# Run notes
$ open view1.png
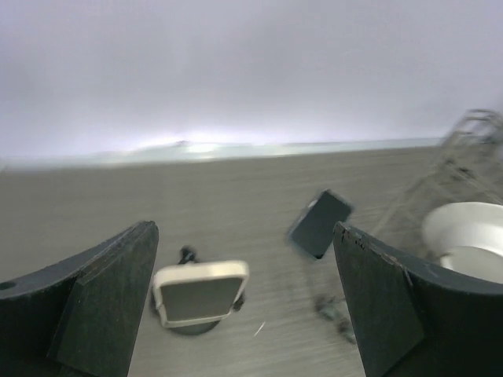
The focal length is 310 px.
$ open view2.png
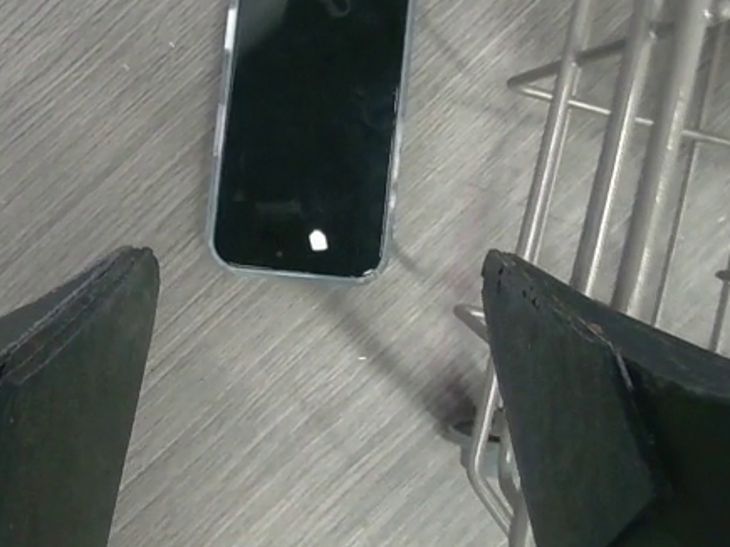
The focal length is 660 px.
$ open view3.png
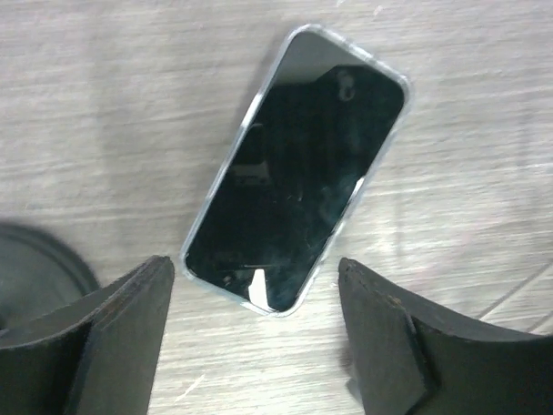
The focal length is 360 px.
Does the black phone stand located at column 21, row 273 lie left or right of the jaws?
left
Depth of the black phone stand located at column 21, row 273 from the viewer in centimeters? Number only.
19.0
